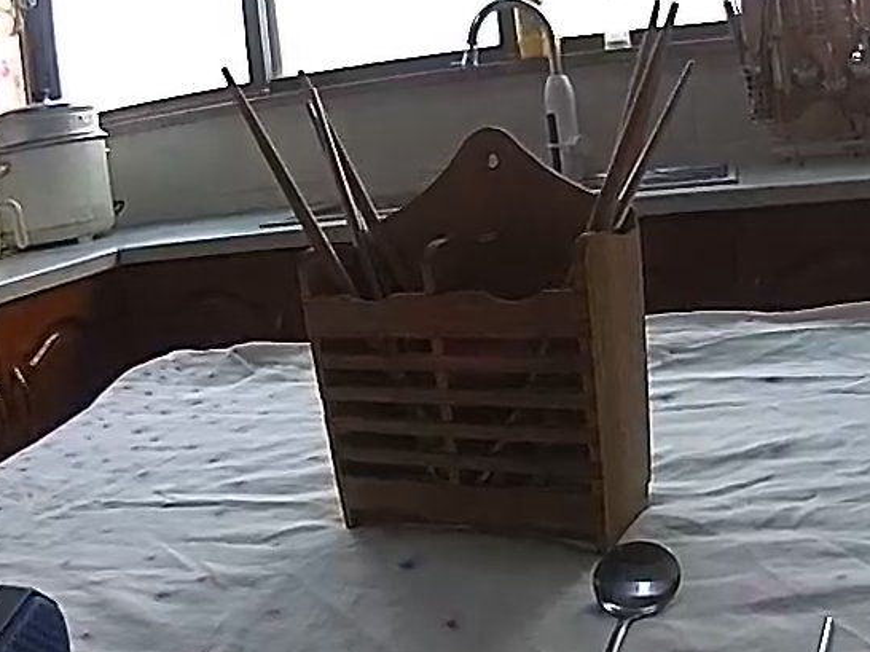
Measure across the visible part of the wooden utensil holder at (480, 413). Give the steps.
Physical size ≈ 15.5 cm
Edge pixels: (325, 418), (645, 382)
Size in the image = √((645 - 325)² + (418 - 382)²) = 322 px
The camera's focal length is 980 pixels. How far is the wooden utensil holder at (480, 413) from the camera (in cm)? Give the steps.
Depth = focal length × physical size / size in the image = 980 × 15.5 / 322 = 47.2 cm
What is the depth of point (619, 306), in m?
0.424
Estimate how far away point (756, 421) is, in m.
0.547
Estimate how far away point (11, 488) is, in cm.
57.6
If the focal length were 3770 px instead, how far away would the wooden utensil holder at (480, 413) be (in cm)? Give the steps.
Depth = focal length × physical size / size in the image = 3770 × 15.5 / 322 = 181.5 cm
